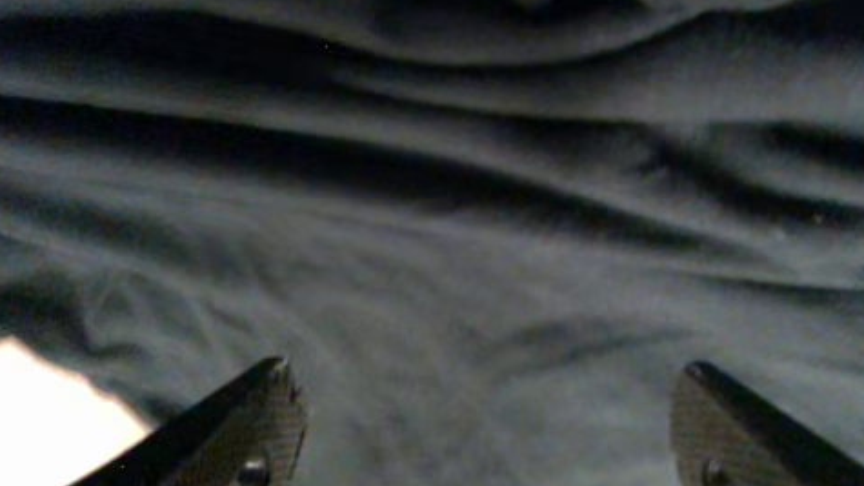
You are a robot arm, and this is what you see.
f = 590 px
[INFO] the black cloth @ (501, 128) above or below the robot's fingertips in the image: above
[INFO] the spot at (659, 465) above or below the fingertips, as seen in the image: below
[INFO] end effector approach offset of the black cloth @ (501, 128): 0.057 metres
